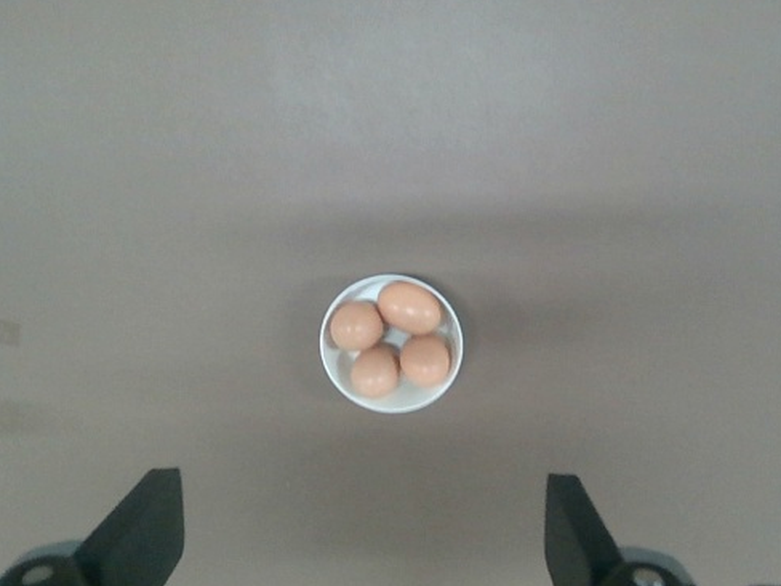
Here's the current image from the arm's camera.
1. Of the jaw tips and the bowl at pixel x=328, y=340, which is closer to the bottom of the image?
The jaw tips.
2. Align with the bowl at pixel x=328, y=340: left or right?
Left.
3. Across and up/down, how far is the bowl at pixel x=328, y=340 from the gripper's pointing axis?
Left 0.055 m, down 0.049 m.
